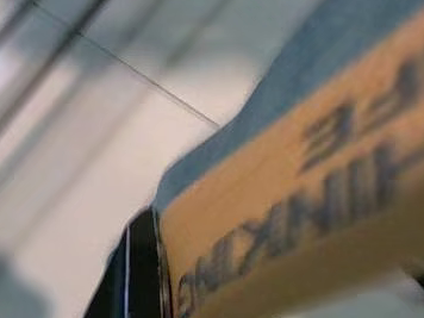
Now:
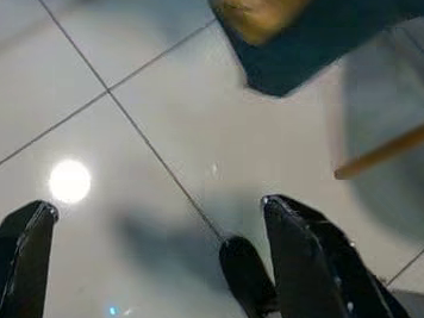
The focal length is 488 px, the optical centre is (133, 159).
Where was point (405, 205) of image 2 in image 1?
out of view
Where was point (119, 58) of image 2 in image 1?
[226, 100]
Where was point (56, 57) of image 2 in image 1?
[167, 119]
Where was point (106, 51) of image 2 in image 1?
[212, 97]
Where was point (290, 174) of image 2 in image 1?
out of view
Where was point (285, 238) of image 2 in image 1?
on the gripper
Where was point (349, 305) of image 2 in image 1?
on the gripper
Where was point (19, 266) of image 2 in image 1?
on the gripper
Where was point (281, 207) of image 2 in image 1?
on the gripper
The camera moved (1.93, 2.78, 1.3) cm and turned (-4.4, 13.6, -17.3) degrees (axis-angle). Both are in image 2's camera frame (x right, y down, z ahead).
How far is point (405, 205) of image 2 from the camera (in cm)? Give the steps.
Match in image 1: out of view, so can't triangulate
Depth ≈ 87.3 cm
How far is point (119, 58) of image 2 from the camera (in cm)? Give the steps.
Match in image 1: (226, 100)
Lens distortion: small
Without the rotation = (226, 100) rotated by (4.4, -13.6, 17.3) degrees = (130, 76)
Shift in y = 76 - 58 = 18 px
Pixels from centre = 76 - 159 = -83 px
Depth = (focal length · move down - pixels from centre · move ahead) / shift = (488 · 2.78 - (-83) · 1.3) / 18 = (1356.64 - (-107.9)) / 18 = 1464.54 / 18 = 81.4 cm
